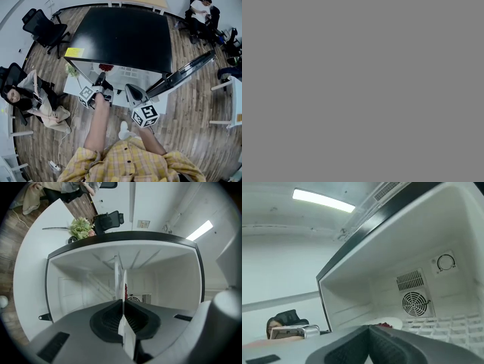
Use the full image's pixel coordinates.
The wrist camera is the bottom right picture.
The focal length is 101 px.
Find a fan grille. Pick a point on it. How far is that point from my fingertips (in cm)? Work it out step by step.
Where the fingertips would meet: at (363, 323), depth ≈ 10.7 cm
Fan grille: at (416, 303), depth ≈ 27.7 cm
Ahead = object depth - fingertip depth = 27.7 - 10.7 = 17.0 cm
Right of the fingertips ≈ 14.4 cm
Down from the fingertips ≈ 2.8 cm
Distance = √(ahead² + right² + down²) = √(17.0² + 14.4² + 2.8²) = 22.5 cm
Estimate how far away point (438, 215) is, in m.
0.092
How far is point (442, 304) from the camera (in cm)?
22.9
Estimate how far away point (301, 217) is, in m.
2.021
